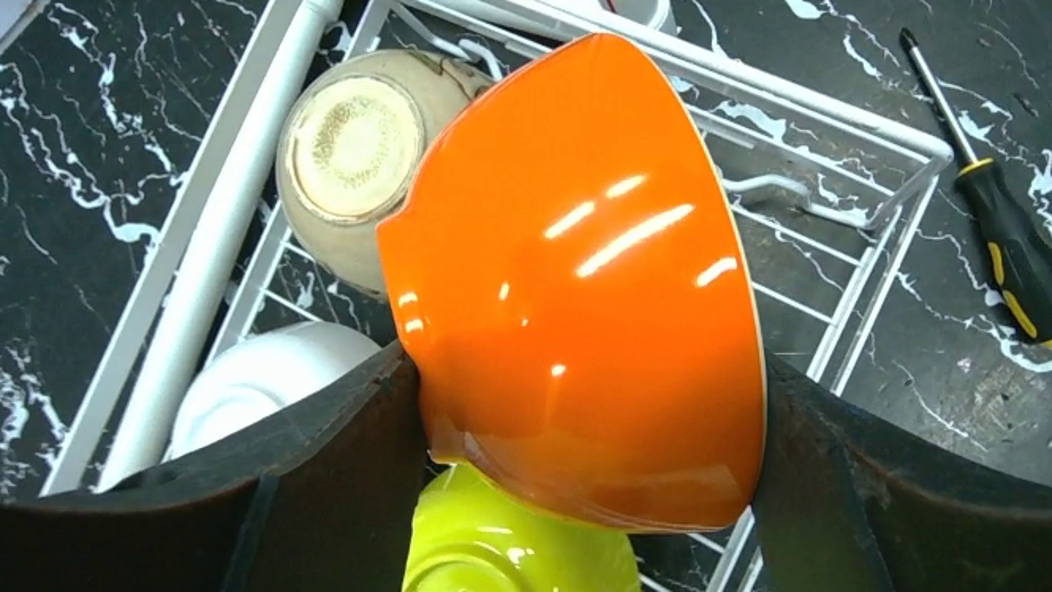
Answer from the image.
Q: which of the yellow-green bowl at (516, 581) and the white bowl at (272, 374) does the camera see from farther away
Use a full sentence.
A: Of the yellow-green bowl at (516, 581) and the white bowl at (272, 374), the more distant from the viewpoint is the white bowl.
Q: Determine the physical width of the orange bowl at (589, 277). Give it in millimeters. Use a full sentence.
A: Side to side, the width of the orange bowl at (589, 277) is about 62mm.
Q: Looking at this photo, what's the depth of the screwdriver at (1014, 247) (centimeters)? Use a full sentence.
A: The depth of the screwdriver at (1014, 247) is 28.6cm.
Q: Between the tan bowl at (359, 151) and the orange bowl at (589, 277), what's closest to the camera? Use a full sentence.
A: Comparing the tan bowl at (359, 151) and the orange bowl at (589, 277), the smaller distance from the camera belongs to the orange bowl.
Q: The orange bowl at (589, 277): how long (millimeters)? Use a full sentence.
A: The span of the orange bowl at (589, 277) along its longest direction is 90mm.
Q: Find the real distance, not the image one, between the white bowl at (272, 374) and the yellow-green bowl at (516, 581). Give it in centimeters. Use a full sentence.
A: A string stretched from the white bowl at (272, 374) to the yellow-green bowl at (516, 581) would measure 13.2cm.
